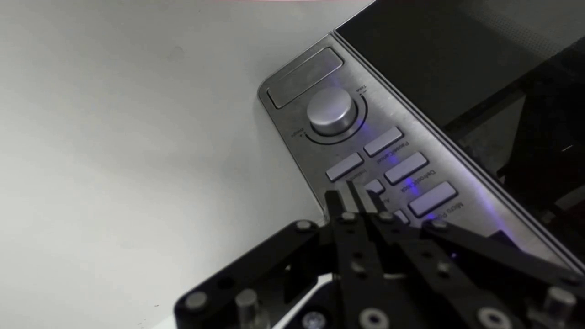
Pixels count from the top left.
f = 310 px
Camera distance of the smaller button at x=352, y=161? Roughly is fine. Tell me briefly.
Along the camera's viewing axis, the smaller button at x=352, y=161 is 19 cm out.
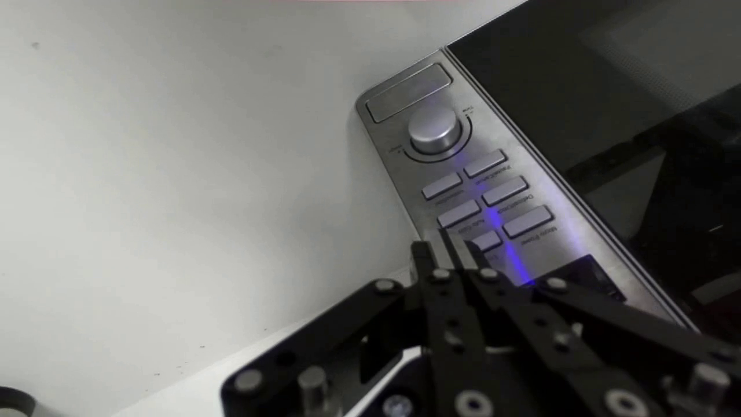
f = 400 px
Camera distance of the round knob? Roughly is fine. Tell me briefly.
Along the camera's viewing axis, the round knob is 24 cm out.
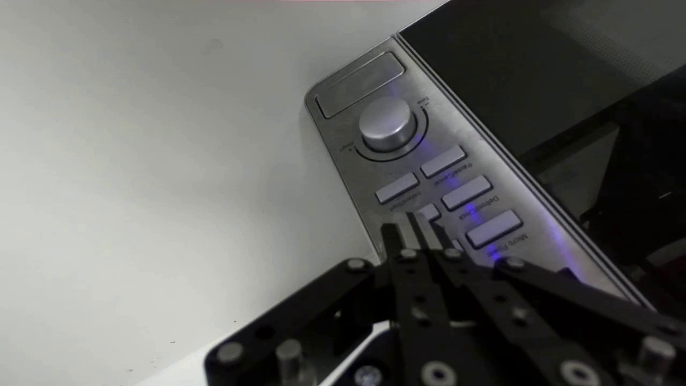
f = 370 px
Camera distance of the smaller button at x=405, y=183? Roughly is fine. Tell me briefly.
Along the camera's viewing axis, the smaller button at x=405, y=183 is 19 cm out.
